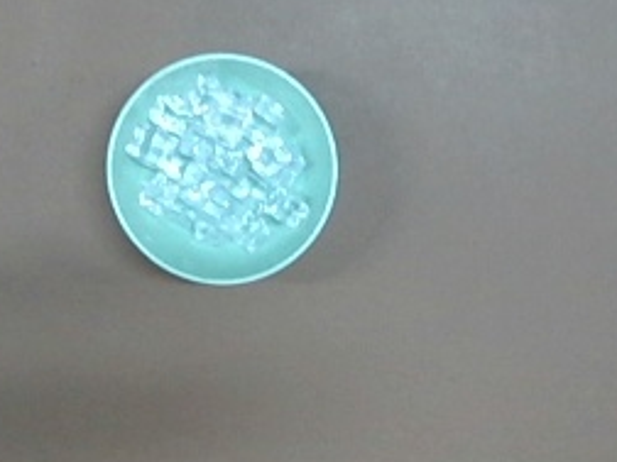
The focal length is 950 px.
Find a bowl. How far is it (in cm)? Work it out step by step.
Position in the image: (138, 228)
Edges: (106, 169), (339, 169)
Size in the image = 339 - 106 = 233 px
Actual size ~ 13.6 cm
Distance = focal length * actual size / size in the image = 950 * 13.6 / 233 = 55.5 cm
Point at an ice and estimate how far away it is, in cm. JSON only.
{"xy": [214, 167], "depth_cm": 57.8}
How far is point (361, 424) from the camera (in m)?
0.63
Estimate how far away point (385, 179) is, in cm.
60.5
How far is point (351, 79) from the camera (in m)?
0.60
